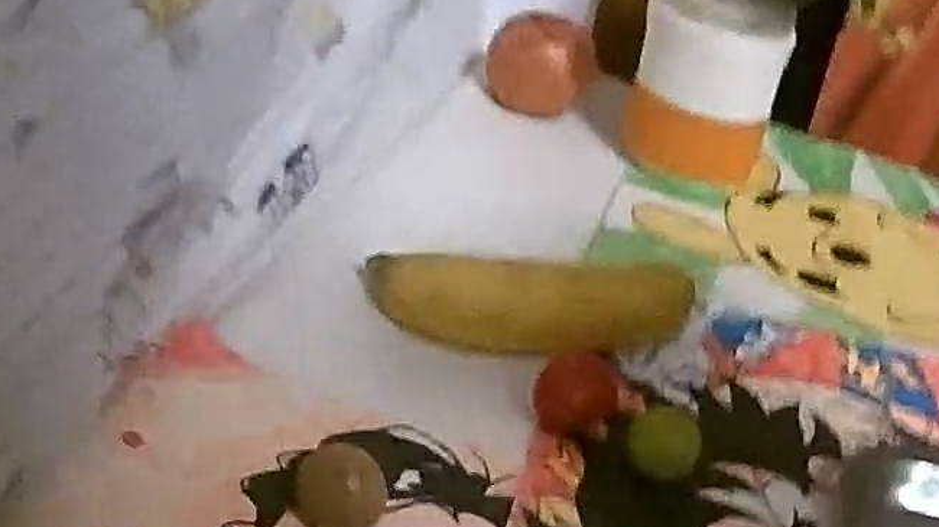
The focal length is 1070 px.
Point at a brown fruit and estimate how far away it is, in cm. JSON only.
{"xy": [542, 59], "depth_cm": 61.1}
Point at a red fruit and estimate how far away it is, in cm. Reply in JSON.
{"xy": [574, 393], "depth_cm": 37.4}
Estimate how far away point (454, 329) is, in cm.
41.4
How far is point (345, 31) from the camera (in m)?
0.386
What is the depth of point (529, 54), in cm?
61.3
